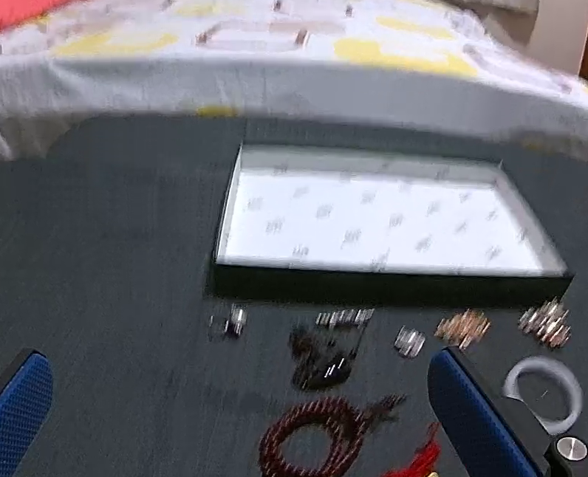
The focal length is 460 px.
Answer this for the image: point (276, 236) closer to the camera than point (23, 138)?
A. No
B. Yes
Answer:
B
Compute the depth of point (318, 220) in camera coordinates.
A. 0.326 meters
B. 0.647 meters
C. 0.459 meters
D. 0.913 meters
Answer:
C
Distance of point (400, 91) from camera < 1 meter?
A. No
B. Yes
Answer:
B
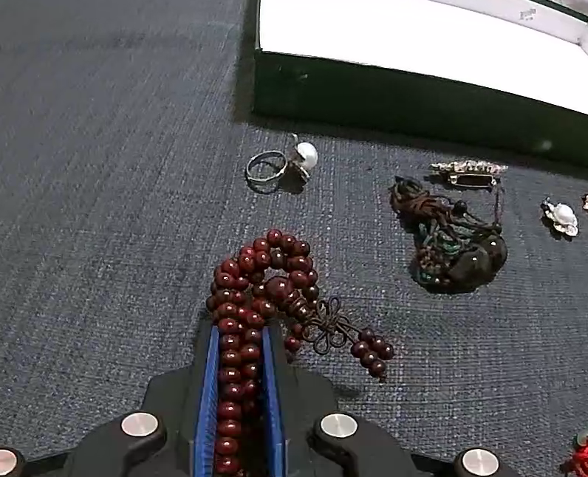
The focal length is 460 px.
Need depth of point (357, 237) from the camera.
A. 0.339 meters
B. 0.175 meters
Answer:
B
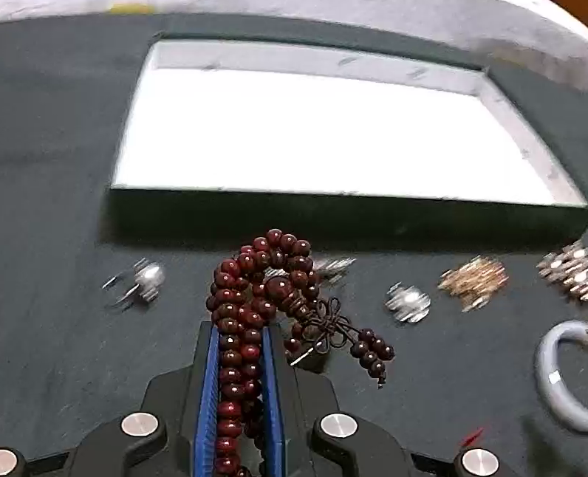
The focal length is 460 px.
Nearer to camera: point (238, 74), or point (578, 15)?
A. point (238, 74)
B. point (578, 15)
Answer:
A
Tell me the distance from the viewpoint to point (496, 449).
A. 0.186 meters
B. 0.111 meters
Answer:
A
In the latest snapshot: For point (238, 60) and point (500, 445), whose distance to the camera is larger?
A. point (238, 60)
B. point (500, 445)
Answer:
A
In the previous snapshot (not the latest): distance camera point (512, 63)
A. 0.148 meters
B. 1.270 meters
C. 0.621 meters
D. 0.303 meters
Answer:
D
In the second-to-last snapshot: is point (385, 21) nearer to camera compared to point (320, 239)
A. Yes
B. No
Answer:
B
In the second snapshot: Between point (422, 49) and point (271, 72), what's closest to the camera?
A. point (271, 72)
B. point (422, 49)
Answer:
A
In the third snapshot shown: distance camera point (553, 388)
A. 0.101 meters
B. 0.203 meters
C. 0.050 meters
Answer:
B
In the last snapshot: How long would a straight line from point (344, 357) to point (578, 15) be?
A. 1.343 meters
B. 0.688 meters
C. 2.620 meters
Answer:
C
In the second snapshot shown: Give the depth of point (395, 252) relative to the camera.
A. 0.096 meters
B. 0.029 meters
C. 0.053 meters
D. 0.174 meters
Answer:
D
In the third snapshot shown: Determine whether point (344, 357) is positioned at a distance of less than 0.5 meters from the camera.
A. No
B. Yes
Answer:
B
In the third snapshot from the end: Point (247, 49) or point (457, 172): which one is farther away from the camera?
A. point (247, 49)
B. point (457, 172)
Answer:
A
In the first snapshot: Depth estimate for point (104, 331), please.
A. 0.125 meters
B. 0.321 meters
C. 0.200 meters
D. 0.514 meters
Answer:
B
